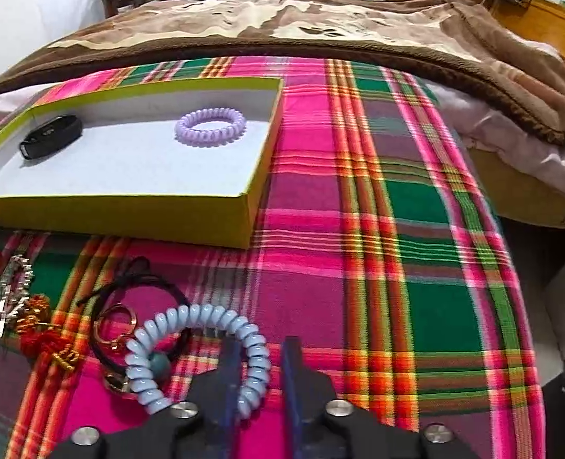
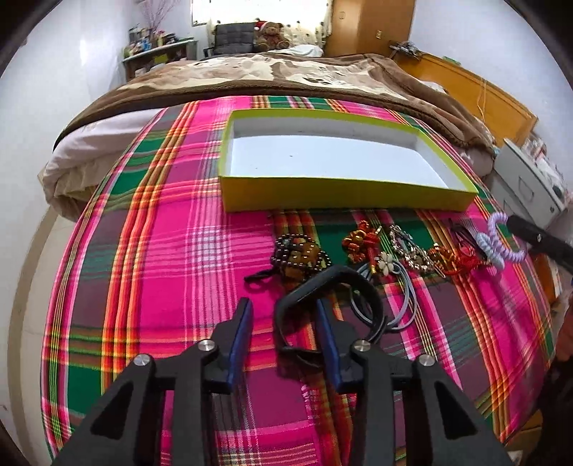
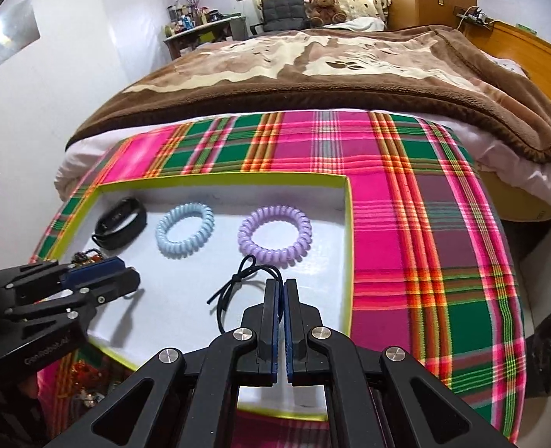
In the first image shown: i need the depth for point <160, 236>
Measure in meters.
0.157
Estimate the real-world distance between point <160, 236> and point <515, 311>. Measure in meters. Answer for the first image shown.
0.191
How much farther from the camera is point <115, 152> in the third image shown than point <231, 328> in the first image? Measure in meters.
0.221
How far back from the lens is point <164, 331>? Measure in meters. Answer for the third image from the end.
0.118
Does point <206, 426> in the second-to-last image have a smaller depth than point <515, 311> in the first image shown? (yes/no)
Yes.
